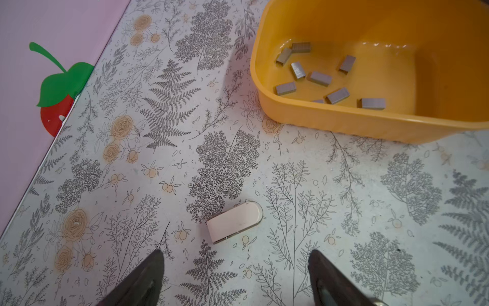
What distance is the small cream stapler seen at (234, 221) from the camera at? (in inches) 7.0 in.
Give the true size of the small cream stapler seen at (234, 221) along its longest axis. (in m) 0.063 m.
